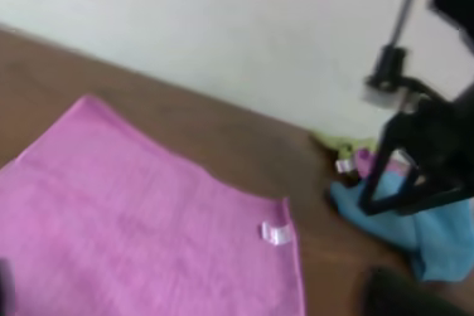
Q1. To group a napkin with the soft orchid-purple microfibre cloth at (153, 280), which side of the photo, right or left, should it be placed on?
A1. left

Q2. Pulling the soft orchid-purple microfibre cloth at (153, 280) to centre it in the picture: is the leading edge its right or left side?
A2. right

